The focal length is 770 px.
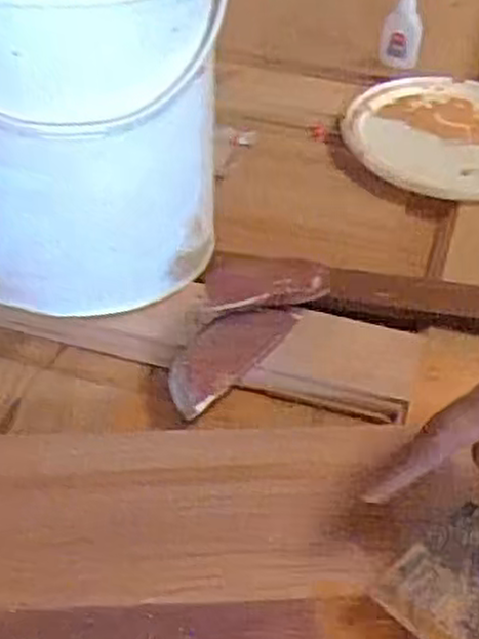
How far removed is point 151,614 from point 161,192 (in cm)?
24.2

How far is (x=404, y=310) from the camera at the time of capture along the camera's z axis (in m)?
0.485

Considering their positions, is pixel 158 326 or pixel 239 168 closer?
pixel 158 326

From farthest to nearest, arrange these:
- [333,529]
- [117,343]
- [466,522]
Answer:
[117,343] > [333,529] > [466,522]

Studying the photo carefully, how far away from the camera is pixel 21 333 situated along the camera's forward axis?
19.44 inches

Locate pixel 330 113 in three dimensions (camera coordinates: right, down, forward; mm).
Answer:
(80, -175, 692)

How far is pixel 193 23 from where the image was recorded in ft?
1.359

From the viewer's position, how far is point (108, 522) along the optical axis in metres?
0.359

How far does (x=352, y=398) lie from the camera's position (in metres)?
0.445

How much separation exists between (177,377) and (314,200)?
21.3 centimetres

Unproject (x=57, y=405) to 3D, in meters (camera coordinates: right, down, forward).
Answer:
(-0.101, 0.049, 0.433)

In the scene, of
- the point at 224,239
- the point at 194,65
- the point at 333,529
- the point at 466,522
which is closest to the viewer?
the point at 466,522

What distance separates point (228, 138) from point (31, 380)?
28.9cm

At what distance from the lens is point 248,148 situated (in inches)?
25.58

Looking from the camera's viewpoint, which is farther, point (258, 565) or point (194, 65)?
point (194, 65)

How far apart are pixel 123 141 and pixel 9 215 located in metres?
0.078

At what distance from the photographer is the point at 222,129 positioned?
659 mm

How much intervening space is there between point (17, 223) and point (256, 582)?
0.239 meters

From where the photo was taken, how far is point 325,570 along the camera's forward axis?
13.18 inches

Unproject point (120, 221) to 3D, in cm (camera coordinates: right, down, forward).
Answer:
(-6.7, -5.4, 45.2)

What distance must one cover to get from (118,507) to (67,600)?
53 millimetres

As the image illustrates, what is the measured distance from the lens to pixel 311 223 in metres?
0.581
